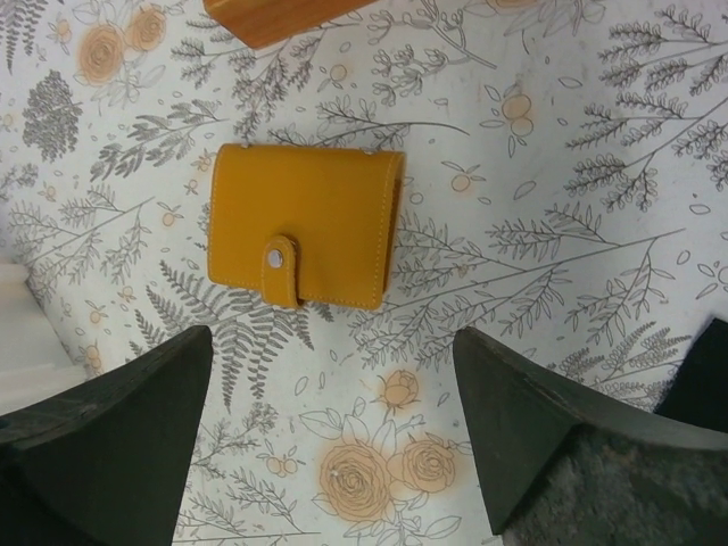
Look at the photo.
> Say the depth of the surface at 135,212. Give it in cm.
Approximately 31 centimeters.
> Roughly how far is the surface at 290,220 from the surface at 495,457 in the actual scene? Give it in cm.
Approximately 17 centimeters.
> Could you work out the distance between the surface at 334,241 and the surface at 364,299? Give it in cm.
My estimate is 3 centimeters.
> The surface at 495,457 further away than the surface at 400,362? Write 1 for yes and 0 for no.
0
